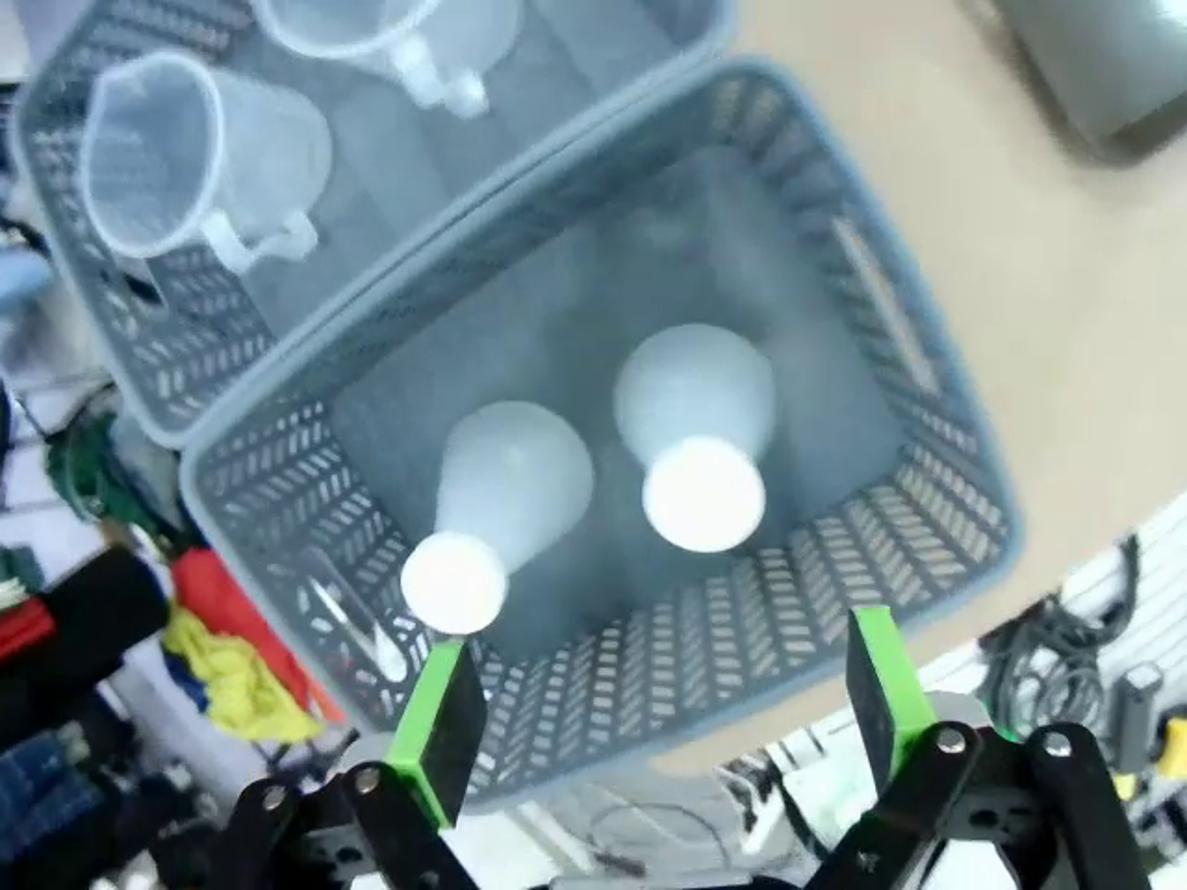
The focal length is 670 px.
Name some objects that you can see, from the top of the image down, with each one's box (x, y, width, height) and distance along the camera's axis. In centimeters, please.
gray plastic basket: [13, 0, 720, 447], 29.4 cm
clear plastic cup: [252, 0, 271, 117], 24.3 cm
clear plastic cup: [80, 50, 252, 224], 27.7 cm
gray plastic basket: [182, 61, 840, 744], 32.0 cm
black cable: [981, 534, 160, 204], 50.8 cm
red cloth: [171, 549, 172, 172], 127.4 cm
yellow cloth: [163, 604, 158, 140], 124.9 cm

